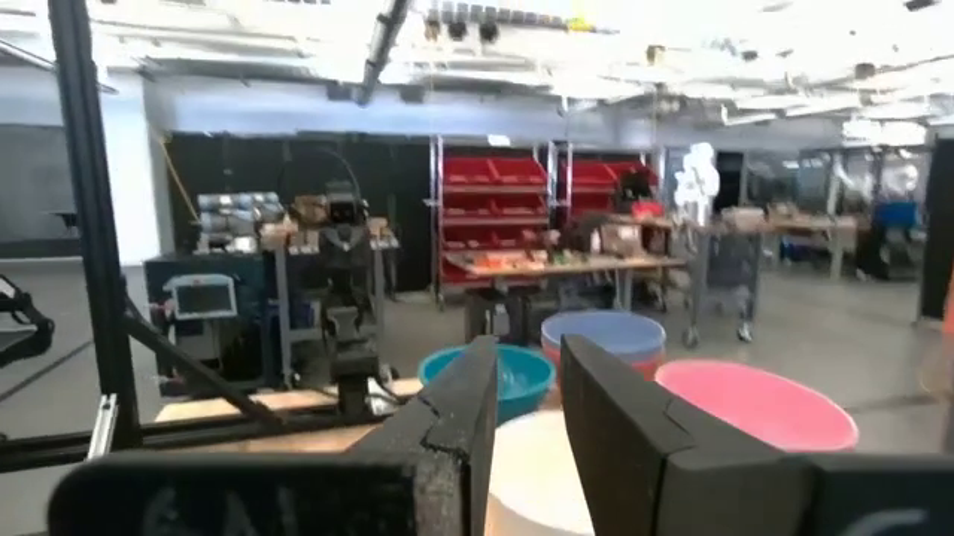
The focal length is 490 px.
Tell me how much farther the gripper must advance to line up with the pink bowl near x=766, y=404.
Around 0.268 m.

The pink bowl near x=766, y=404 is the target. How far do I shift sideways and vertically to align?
0.246 m right, 0.211 m down.

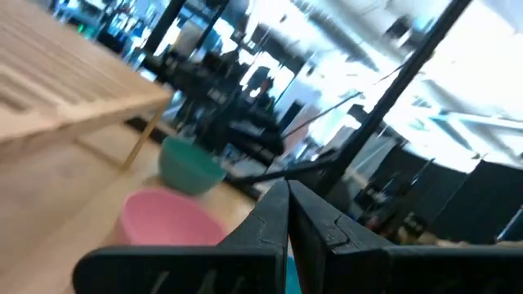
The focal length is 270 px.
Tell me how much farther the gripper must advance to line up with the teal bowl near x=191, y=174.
Around 0.349 m.

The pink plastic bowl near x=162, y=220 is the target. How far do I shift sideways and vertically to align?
0.149 m left, 0.157 m down.

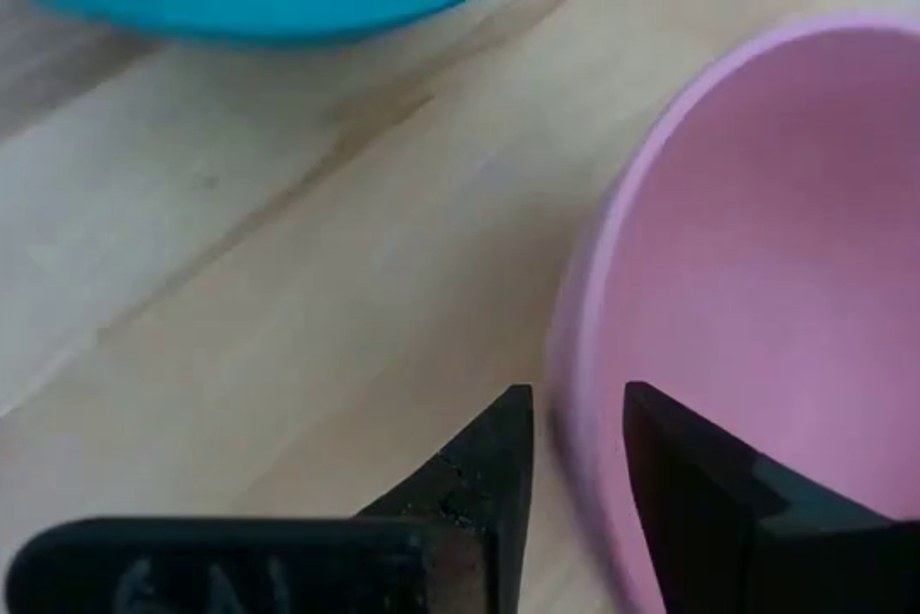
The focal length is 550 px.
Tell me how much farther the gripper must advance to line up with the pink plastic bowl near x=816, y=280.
Around 0.057 m.

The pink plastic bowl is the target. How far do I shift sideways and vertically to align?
0.074 m right, 0.007 m up.

